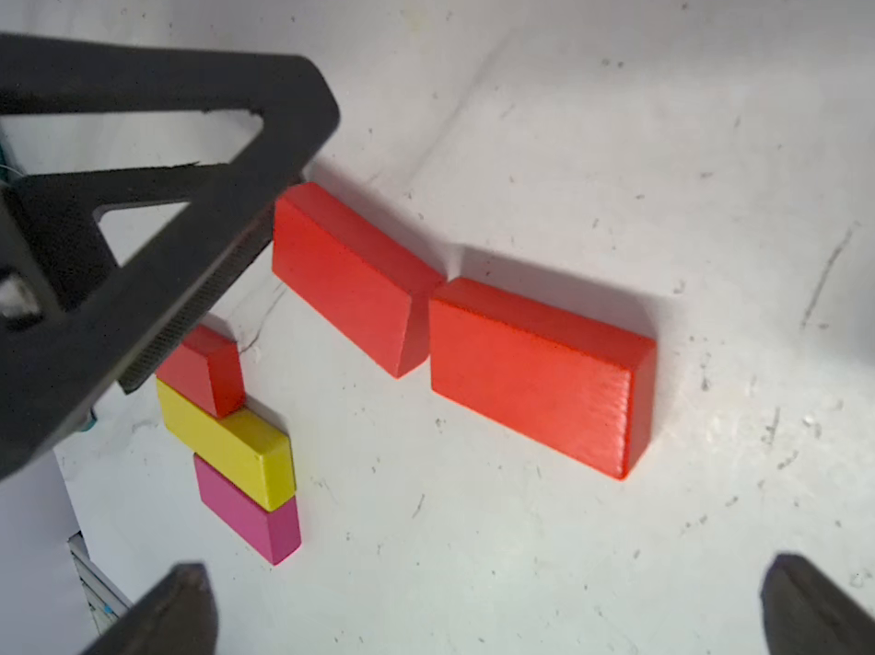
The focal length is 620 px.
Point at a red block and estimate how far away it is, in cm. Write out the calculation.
Location: (545, 370)
Edge pixels: (519, 431), (559, 309)
Apparent size = √((559 - 519)² + (431 - 309)²) = 128 px
Actual size ≈ 3.1 cm
Depth = focal length · actual size / apparent size = 620 · 3.1 / 128 = 15.0 cm
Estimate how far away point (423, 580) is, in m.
0.231
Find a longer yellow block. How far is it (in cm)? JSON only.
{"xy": [239, 442], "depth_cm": 26.4}
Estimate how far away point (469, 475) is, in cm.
19.7
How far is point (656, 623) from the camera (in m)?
0.166
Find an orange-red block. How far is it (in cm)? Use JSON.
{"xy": [202, 370], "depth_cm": 26.7}
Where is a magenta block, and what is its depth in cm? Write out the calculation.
Location: (269, 531)
Edge pixels: (195, 455), (299, 544)
Apparent size = √((299 - 195)² + (544 - 455)²) = 137 px
Actual size ≈ 6.4 cm
Depth = focal length · actual size / apparent size = 620 · 6.4 / 137 = 29.0 cm
